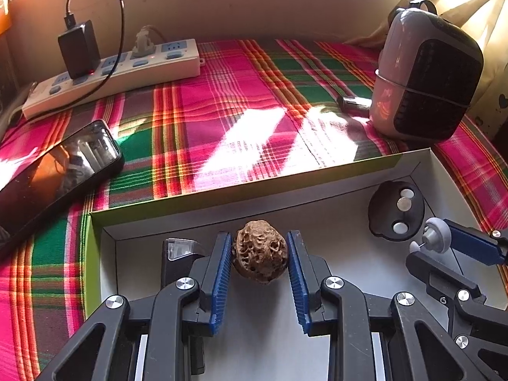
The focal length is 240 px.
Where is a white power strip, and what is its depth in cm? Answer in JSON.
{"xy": [173, 60], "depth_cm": 23.2}
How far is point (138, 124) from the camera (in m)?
0.197
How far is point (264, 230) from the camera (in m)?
0.109
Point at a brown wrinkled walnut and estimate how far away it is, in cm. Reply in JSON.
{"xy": [259, 248], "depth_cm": 10.1}
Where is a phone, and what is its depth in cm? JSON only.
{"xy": [87, 157], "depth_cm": 15.6}
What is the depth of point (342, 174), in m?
0.140
